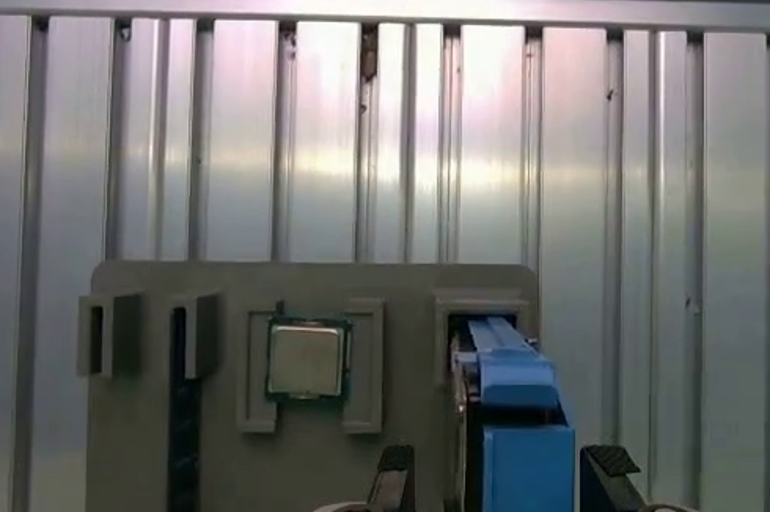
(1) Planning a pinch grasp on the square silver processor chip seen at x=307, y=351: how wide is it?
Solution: about 3.3 cm
